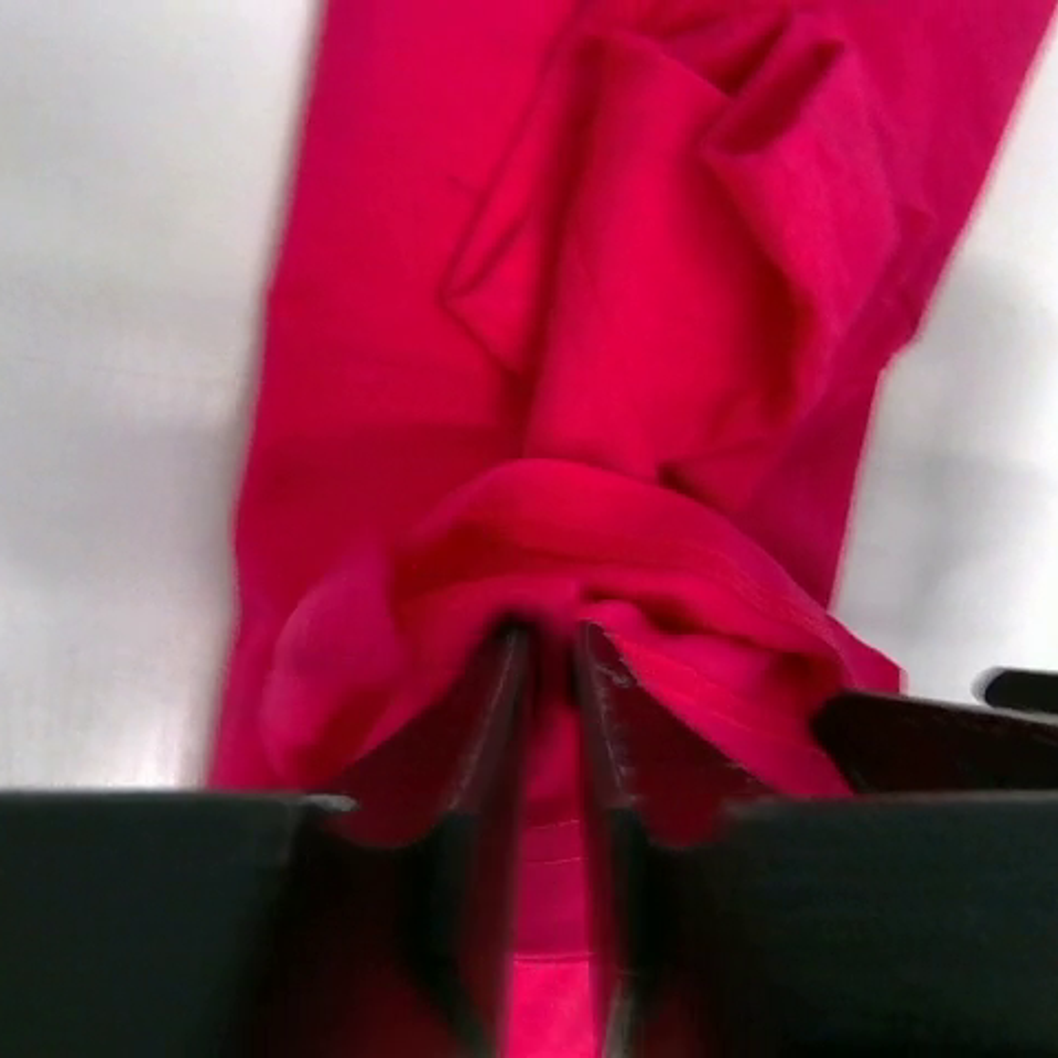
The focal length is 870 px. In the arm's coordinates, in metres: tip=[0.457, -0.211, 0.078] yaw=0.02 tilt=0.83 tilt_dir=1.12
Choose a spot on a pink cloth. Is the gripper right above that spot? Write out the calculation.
Pink cloth: at (688, 243)
Where the gripper would land: (532, 646)
Error right in the picture ≈ 0.056 m
Error up in the picture ≈ 0.076 m
Picture right, in the arm's axes = (cos(yaw), sin(yaw)) = (cos(0.02), sin(0.02)) = (1.000, 0.020)
Picture up, in the arm's axes = (-sin(yaw), cos(yaw)) = (-0.020, 1.000)
Move = error right × picture right + error up × picture up = 0.056 × (1.000, 0.020) + 0.076 × (-0.020, 1.000) = (0.054, 0.077) m
Target = tip + move = (0.457, -0.211) + (0.054, 0.077) = (0.511, -0.134) m
Length of the move = √(0.054² + 0.077²) = 0.094 m
Lined up (within 0.02 m)? 0.094 ≥ 0.02, so no
